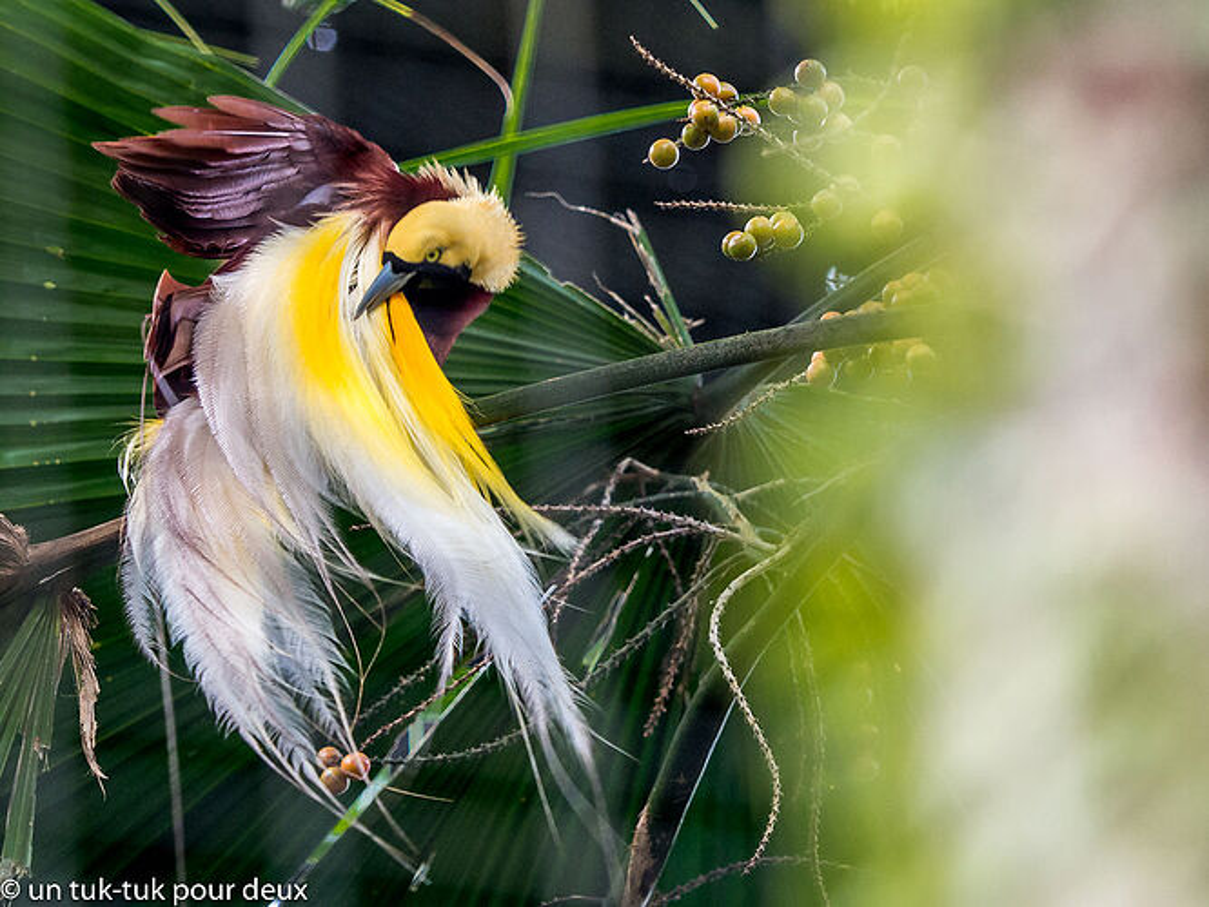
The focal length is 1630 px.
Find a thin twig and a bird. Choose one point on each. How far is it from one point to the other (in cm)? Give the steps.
Thin twig: pixel (743, 699), depth ≈ 69.8 cm
Bird: pixel (318, 423), depth ≈ 71.5 cm
Gap in the image plane ≈ 22.0 cm
Depth gap = 71.5 - 69.8 = 1.7 cm
Total distance = √(gap in the image plane² + depth gap²) = √(22.0² + 1.7²) = 22.1 cm
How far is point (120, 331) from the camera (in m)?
0.714
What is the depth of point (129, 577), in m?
0.698
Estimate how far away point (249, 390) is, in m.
0.715
